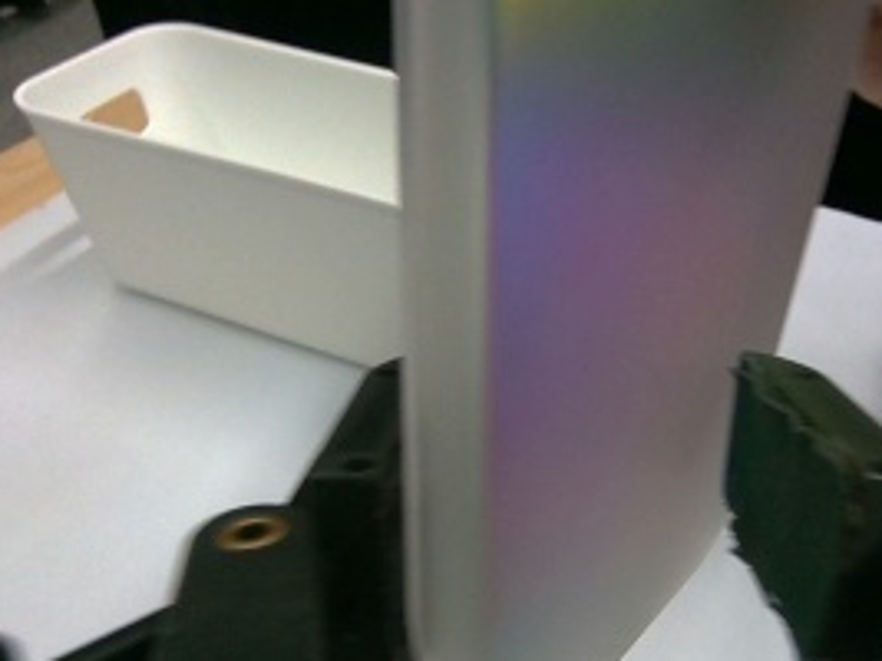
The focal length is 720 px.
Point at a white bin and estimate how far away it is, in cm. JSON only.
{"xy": [219, 190], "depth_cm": 27.0}
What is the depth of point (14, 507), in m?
0.263
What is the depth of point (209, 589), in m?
0.064
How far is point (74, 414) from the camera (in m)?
0.294
